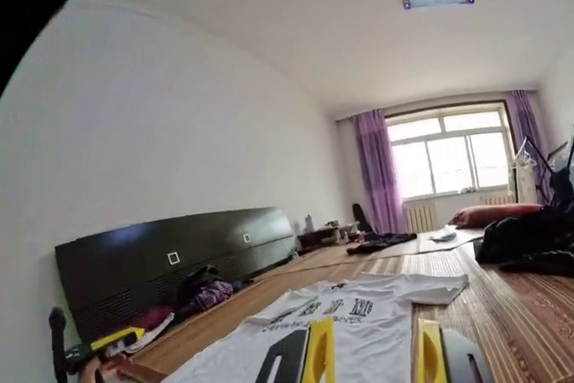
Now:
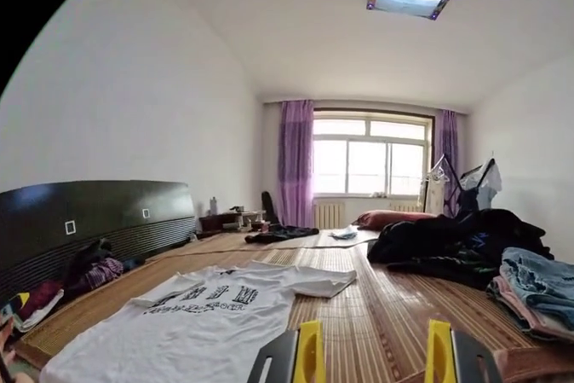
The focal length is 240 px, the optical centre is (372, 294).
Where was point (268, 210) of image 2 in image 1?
[361, 220]
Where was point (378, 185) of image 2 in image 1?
[465, 180]
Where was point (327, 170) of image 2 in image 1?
[411, 173]
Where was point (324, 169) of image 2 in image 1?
[409, 173]
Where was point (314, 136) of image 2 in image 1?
[392, 143]
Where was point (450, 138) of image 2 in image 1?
[527, 119]
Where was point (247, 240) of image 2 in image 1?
[349, 253]
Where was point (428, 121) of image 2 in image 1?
[500, 105]
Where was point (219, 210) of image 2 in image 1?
[315, 226]
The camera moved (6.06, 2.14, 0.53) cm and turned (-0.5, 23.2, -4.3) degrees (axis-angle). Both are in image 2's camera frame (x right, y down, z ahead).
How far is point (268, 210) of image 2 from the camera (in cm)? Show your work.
Match in image 1: (361, 220)
Lens distortion: too large to triangulate
Estimated depth: about 471.3 cm
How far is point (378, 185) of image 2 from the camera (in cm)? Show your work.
Match in image 1: (465, 180)
Lens distortion: too large to triangulate
Estimated depth: about 529.9 cm
